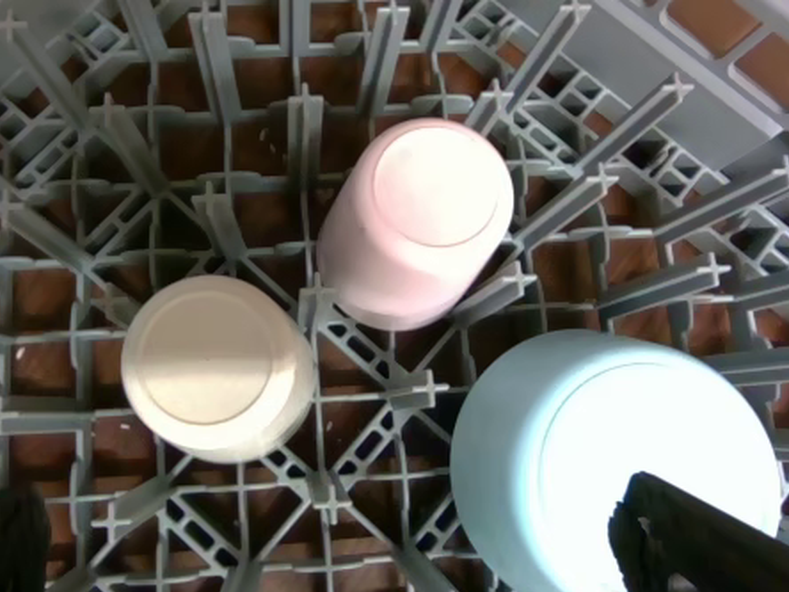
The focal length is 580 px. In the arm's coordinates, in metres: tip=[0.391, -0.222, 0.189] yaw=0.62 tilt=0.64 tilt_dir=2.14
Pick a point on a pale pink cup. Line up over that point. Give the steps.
Pale pink cup: pixel (420, 216)
Spot straight below the gripper: (308, 472)
Gap right in the image ≈ 0.037 m
Gap up in the image ≈ 0.091 m
Image right, in the arm's axes = (cos(yaw), sin(yaw)) = (cos(0.62), sin(0.62)) = (0.814, 0.581)
Image up, in the arm's axes = (-sin(yaw), cos(yaw)) = (-0.581, 0.814)
Move = gap right * image right + gap up * image up = 0.037 * (0.814, 0.581) + 0.091 * (-0.581, 0.814) = (-0.023, 0.096) m
Target = tip + move = (0.391, -0.222) + (-0.023, 0.096) = (0.368, -0.126) m
Length of the move = sqrt((-0.023)^2 + 0.096^2) = 0.099 m
Lined up already (within 0.02 m)? 0.099 >= 0.02, so no
